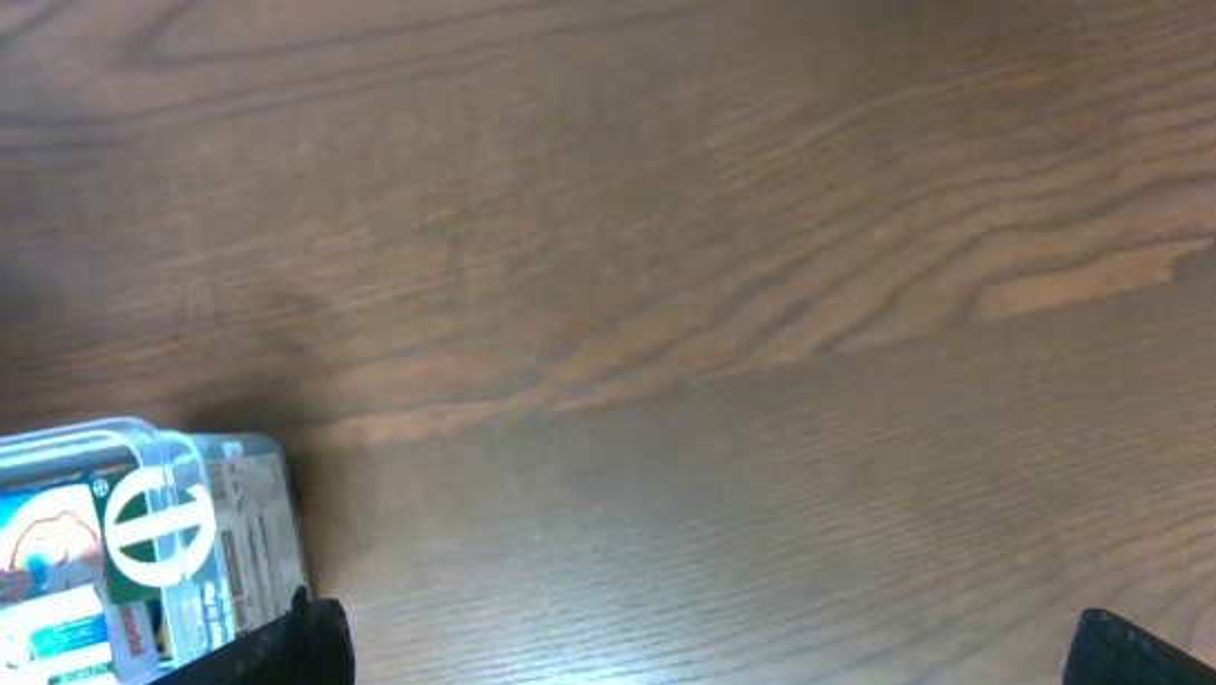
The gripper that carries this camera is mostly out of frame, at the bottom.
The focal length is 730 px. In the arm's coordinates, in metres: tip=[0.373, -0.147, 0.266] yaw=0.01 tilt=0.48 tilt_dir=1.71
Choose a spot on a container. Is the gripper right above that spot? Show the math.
Container: at (150, 547)
Going straight down, the gripper lands at: (747, 491)
Offset right in the image ~ -0.286 m
Offset up in the image ~ -0.027 m
Image right, in the arm's axes = (cos(yaw), sin(yaw)) = (cos(0.01), sin(0.01)) = (1.000, 0.010)
Image up, in the arm's axes = (-sin(yaw), cos(yaw)) = (-0.010, 1.000)
Move = offset right * image right + offset up * image up = -0.286 * (1.000, 0.010) + (-0.027) * (-0.010, 1.000) = (-0.286, -0.030) m
Goal = tip + move = (0.373, -0.147) + (-0.286, -0.030) = (0.087, -0.177) m
Distance to move = sqrt((-0.286)**2 + (-0.030)**2) = 0.288 m
Lined up (within 0.02 m)? 0.288 >= 0.02, so no
